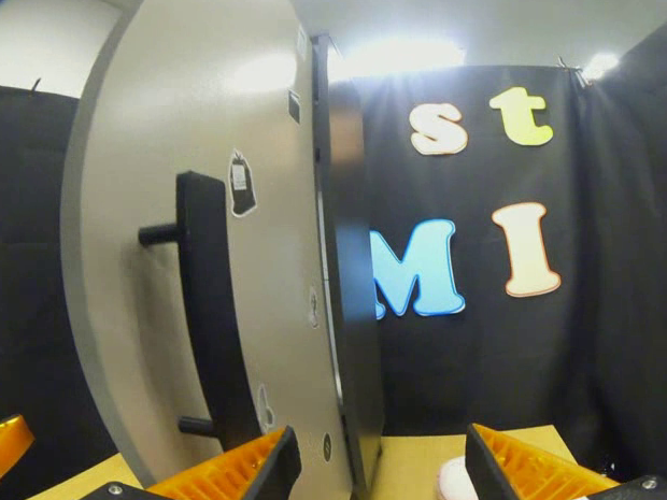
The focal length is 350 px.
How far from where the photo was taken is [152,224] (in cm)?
15.7

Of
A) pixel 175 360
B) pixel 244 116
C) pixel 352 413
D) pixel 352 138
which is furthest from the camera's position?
pixel 352 138

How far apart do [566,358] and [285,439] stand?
36.06 inches

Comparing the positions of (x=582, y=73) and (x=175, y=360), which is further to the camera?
(x=582, y=73)

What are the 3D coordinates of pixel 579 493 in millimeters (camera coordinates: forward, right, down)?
(57, 71, 83)

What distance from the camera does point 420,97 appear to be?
41.01 inches

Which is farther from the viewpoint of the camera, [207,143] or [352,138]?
[352,138]

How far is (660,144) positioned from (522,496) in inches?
36.92

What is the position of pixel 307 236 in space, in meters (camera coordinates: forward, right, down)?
(0.380, -0.030, -0.018)

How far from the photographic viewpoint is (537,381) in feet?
2.446

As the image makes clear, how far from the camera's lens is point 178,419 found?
14.7cm

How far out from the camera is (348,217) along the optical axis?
0.499m

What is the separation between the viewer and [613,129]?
694 mm

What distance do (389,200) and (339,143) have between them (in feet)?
1.704

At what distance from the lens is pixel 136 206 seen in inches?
5.75

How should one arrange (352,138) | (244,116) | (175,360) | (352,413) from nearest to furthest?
1. (175,360)
2. (244,116)
3. (352,413)
4. (352,138)

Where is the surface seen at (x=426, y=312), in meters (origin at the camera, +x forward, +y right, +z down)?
(0.867, 0.245, 0.187)

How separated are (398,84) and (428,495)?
1348 millimetres

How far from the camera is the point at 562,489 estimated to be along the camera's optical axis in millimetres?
62

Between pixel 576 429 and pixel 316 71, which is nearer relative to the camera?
pixel 316 71

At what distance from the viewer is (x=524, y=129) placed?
907 millimetres

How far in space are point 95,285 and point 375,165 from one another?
3.187 ft

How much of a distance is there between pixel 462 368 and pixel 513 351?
15.2 cm
